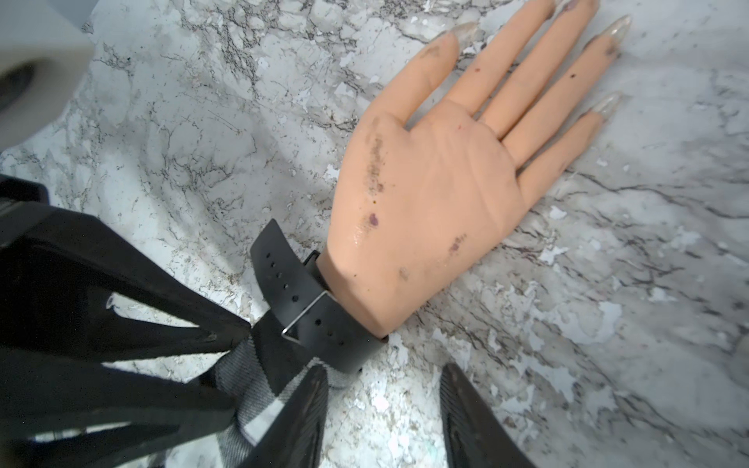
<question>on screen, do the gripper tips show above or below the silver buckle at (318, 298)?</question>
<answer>The gripper tips appear below the silver buckle at (318, 298) in the picture.</answer>
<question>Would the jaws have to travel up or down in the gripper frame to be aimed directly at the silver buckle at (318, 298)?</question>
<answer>Shift up.</answer>
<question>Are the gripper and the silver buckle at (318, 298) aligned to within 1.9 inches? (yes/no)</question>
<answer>Yes</answer>
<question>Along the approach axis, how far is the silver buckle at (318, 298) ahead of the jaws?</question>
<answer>That'd be 18 millimeters.</answer>
